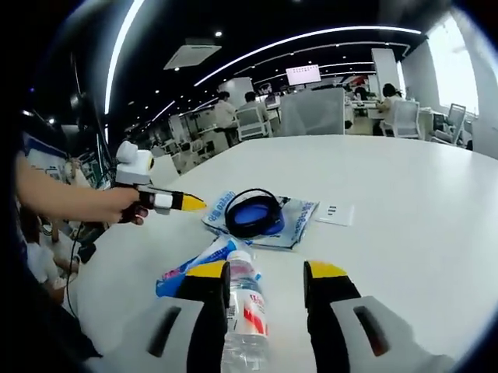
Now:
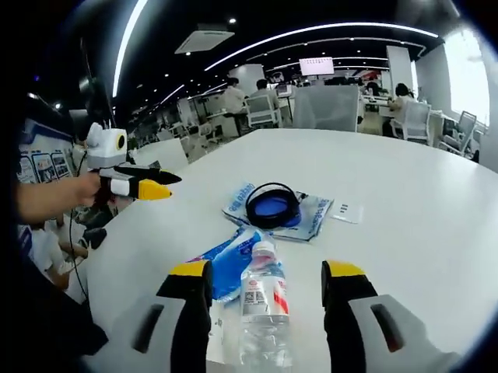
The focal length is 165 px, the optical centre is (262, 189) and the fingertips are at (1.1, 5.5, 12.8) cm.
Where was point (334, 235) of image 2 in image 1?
[319, 240]
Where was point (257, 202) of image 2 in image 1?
[237, 210]
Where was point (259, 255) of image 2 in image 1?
[234, 266]
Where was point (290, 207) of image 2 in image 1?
[270, 213]
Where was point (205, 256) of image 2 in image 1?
[181, 267]
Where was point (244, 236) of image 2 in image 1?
[218, 245]
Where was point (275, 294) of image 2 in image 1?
[245, 310]
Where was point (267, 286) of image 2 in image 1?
[239, 300]
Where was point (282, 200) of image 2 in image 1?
[262, 206]
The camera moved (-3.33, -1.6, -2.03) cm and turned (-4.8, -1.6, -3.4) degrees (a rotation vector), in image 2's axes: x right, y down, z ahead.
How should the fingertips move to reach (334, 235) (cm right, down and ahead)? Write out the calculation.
In image 1: (319, 240)
Lens distortion: too large to triangulate
Depth ≈ 26.5 cm
Right of the camera ≈ 12.8 cm
Down from the camera ≈ 8.2 cm
Offset = (right, down, depth) − fingertips = (12.8, 8.2, 26.5) − (1.1, 5.5, 12.8) = (11.7, 2.7, 13.7) cm
If I closed now, would that point be between the fingertips? no
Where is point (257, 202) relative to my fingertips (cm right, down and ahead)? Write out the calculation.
In image 1: (237, 210)
Lens distortion: small
With the camera's turn undone = (237, 210) rotated by (4.8, 1.6, 3.4) degrees = (241, 195)
Disparity in x = 241 − 257 = -16 px
Pixels from centre = 241 − 262 = -21 px
Depth = (focal length × move right − pixels from centre × move ahead) ÷ disparity = (165 × (-3.33) − (-21) × (-2.03)) ÷ (-16) = (-549.45 − 42.63) ÷ (-16) = -592.08 ÷ (-16) = 37.0 cm
Right of the camera ≈ -1.0 cm
Down from the camera ≈ 2.8 cm
Offset = (right, down, depth) − fingertips = (-1.0, 2.8, 37.0) − (1.1, 5.5, 12.8) = (-2.1, -2.7, 24.2) cm
If I closed now, would that point be between the fingertips? no
